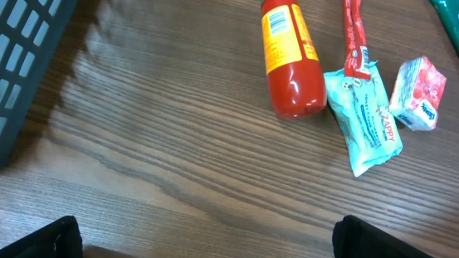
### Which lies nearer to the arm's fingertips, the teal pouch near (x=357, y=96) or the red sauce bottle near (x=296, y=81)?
the red sauce bottle

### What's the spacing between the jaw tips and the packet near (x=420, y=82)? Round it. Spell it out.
thirty-three centimetres

